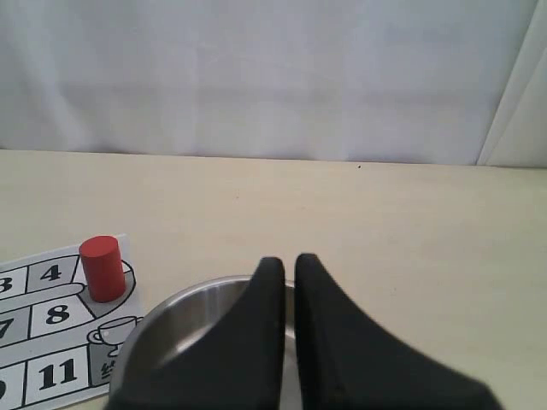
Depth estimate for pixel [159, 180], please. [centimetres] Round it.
64

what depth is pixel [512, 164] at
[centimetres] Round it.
71

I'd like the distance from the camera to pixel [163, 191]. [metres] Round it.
0.61

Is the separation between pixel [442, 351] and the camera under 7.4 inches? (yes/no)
no

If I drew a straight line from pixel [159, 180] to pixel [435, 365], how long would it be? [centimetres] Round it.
61

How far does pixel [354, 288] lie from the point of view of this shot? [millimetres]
433

